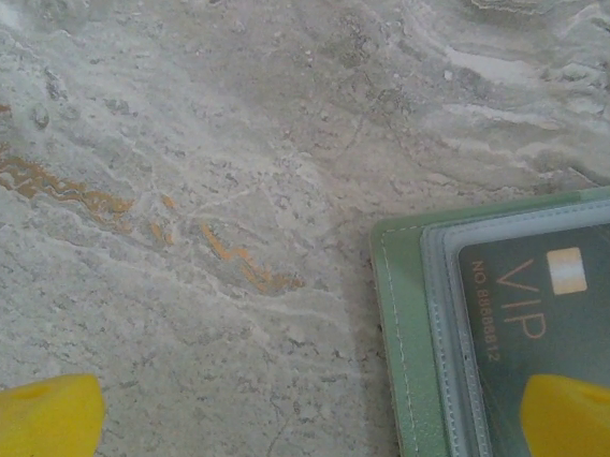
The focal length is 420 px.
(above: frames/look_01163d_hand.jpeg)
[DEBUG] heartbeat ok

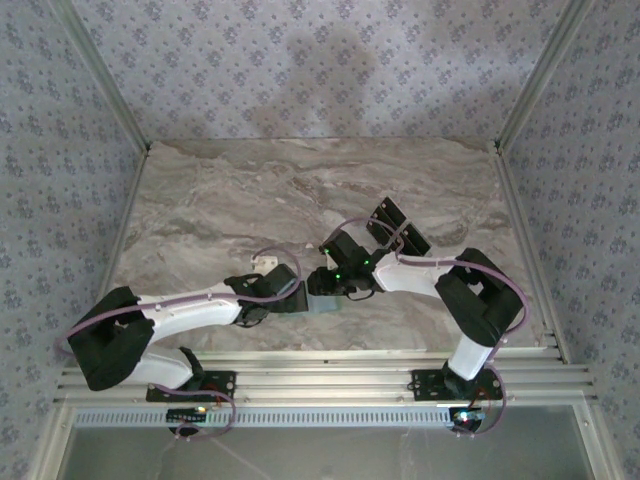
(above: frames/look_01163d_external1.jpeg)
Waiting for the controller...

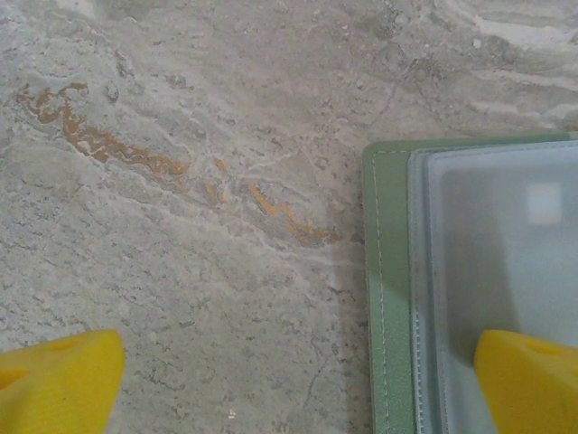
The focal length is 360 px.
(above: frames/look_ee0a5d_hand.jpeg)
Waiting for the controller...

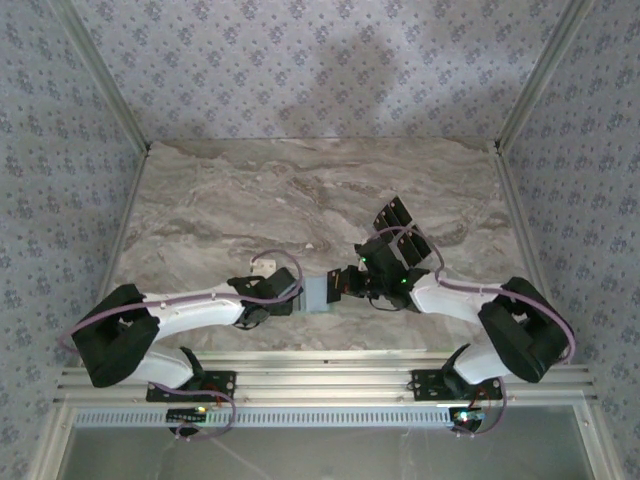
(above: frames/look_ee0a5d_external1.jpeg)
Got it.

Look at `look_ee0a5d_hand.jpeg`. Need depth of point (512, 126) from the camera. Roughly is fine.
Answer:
11 cm
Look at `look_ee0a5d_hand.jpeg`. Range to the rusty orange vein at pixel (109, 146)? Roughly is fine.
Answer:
12 cm
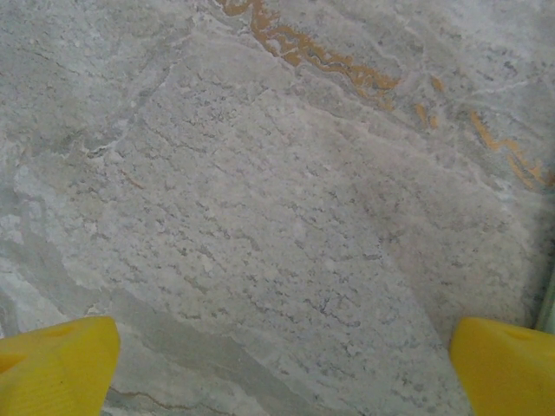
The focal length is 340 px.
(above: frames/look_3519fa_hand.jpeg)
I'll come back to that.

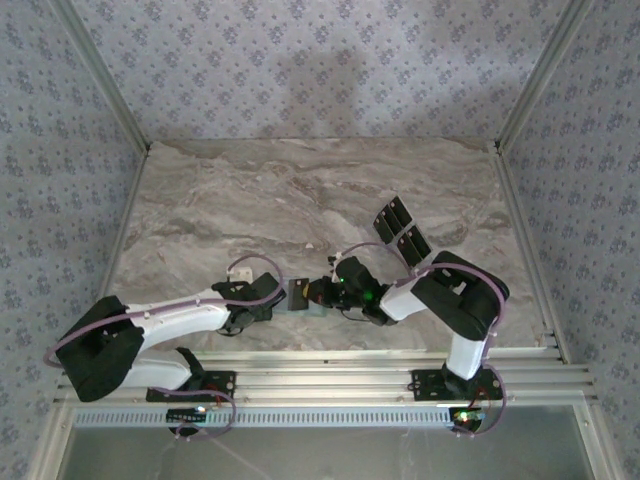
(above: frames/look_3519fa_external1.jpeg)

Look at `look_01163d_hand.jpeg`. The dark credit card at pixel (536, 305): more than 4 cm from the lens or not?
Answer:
yes
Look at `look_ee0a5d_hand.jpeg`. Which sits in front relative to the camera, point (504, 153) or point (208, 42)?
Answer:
point (504, 153)
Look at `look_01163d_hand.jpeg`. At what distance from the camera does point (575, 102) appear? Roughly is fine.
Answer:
12 cm
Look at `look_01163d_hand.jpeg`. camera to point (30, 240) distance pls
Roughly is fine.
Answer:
12 cm
